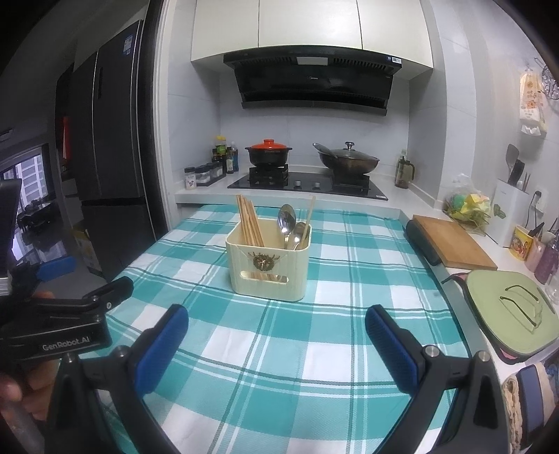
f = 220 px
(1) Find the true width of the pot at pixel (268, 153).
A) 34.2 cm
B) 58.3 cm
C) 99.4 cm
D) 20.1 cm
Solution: D
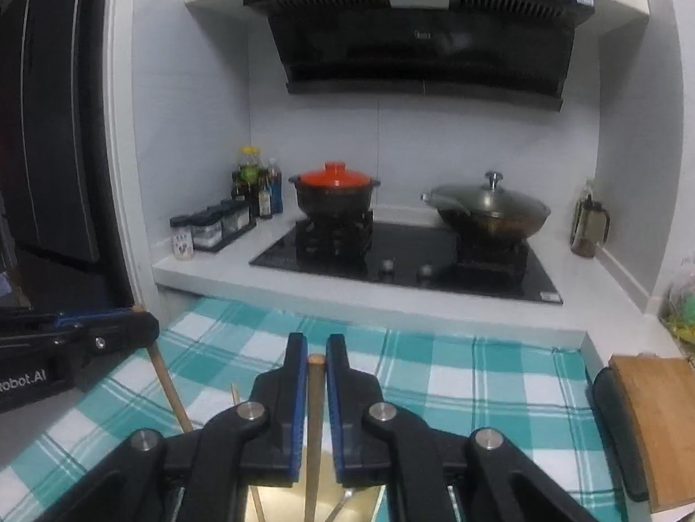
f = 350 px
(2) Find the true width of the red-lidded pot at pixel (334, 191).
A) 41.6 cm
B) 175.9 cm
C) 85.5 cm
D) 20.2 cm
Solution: D
